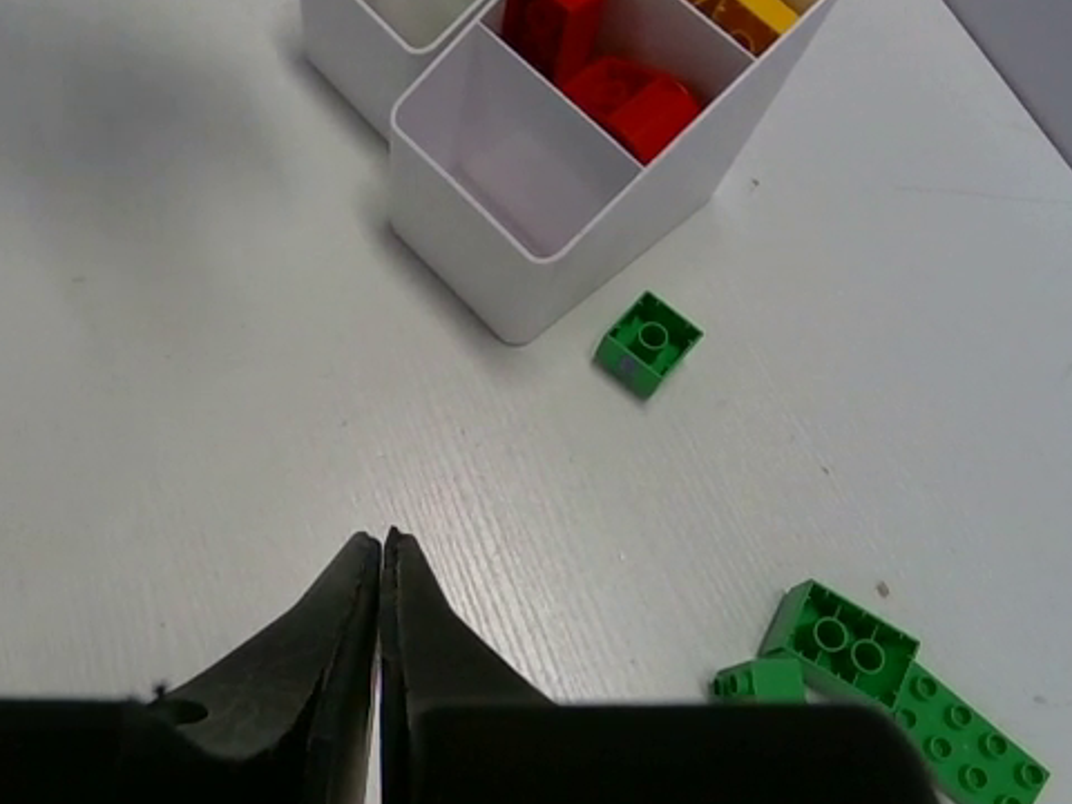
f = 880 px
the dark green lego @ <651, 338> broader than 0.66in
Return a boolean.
true
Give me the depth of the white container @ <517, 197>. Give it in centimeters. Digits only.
39.8
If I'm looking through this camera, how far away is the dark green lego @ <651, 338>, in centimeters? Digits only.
38.7
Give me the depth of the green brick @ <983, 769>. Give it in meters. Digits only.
0.329
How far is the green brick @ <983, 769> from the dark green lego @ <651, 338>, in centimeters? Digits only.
21.3
